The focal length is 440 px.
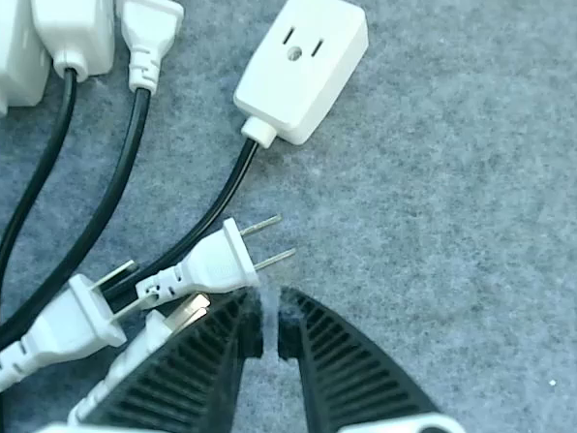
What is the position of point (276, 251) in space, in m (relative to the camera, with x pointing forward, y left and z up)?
(0.152, 0.004, -0.012)

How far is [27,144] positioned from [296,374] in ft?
0.410

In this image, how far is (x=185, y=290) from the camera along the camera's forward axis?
0.136 metres

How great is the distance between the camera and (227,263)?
0.444 feet

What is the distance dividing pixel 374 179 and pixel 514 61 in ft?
0.249

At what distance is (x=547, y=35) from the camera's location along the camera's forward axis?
17.4cm

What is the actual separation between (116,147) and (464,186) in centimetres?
12.7

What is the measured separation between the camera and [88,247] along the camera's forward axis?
5.43 inches

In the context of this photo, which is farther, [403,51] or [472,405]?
[403,51]

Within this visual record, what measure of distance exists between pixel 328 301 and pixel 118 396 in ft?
0.259

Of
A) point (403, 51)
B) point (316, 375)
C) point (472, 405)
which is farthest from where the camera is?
point (403, 51)

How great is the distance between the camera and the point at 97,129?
0.161 meters

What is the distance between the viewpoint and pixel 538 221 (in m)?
0.157

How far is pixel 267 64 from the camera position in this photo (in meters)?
0.146

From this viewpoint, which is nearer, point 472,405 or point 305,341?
point 305,341

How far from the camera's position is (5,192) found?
155mm

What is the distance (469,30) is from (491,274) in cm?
9.7

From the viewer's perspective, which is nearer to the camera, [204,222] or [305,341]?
[305,341]

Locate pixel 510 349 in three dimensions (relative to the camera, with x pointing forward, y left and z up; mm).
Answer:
(148, -75, -45)

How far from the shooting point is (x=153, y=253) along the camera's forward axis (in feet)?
0.494

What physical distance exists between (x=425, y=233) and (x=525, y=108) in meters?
0.065

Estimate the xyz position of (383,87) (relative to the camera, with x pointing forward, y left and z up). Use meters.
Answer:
(0.167, -0.037, 0.049)

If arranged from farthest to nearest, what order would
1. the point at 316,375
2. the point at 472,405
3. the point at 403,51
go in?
the point at 403,51, the point at 472,405, the point at 316,375
